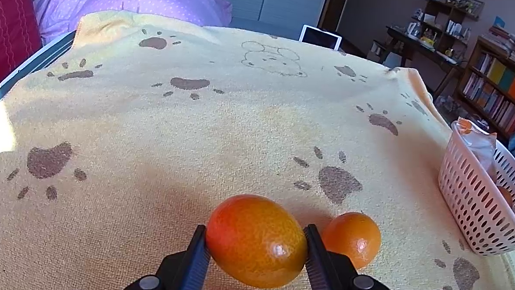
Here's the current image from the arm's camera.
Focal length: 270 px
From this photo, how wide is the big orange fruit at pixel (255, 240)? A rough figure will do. 4cm
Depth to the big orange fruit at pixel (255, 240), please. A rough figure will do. 10cm
